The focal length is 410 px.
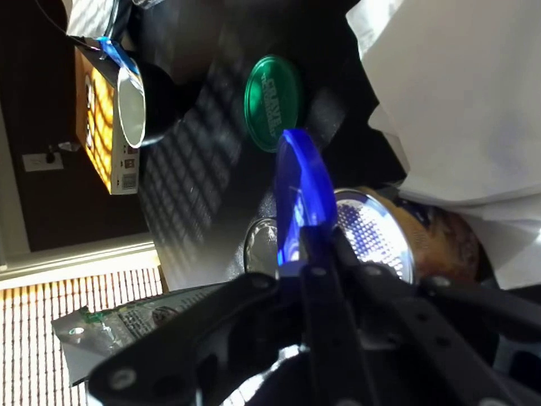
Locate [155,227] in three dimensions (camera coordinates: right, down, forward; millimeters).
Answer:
(-208, 44, 736)

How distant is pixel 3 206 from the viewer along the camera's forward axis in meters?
1.22

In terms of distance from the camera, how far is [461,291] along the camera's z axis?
0.382 ft

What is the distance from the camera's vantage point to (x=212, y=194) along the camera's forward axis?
20.72 inches

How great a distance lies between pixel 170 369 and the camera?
0.09 meters

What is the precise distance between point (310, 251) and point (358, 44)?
191 millimetres

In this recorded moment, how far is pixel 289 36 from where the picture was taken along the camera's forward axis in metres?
0.36

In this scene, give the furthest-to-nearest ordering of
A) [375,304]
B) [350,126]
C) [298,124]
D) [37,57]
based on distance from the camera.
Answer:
[37,57]
[298,124]
[350,126]
[375,304]

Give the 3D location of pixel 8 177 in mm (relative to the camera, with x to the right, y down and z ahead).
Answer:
(-828, -79, 1268)

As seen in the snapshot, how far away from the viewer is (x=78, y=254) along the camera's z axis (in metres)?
1.21

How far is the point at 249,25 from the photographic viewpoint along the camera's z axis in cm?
41.3

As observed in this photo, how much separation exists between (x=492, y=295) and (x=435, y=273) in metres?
0.11

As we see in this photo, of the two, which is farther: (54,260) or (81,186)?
(81,186)

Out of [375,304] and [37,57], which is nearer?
[375,304]

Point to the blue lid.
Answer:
(309, 189)

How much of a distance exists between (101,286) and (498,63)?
1.24 m

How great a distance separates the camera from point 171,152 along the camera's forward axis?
62.9 cm

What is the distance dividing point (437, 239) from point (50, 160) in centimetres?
140.6
